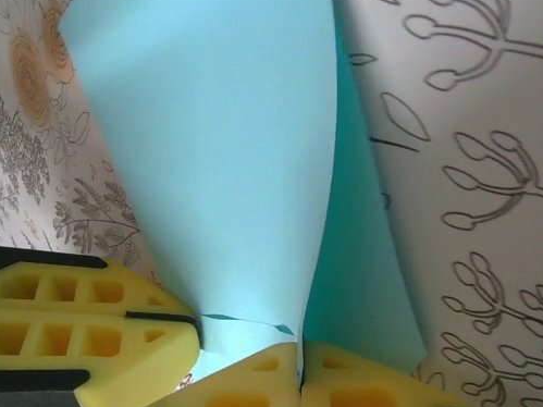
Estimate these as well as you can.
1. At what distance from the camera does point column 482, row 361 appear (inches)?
Around 2.9 in.
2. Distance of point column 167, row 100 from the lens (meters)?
Around 0.118 m.
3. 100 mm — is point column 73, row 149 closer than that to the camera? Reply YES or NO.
NO.
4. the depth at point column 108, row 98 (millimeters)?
Around 141 mm.
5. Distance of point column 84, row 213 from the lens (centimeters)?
Around 18.6 cm.
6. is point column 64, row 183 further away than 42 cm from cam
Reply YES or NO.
NO.
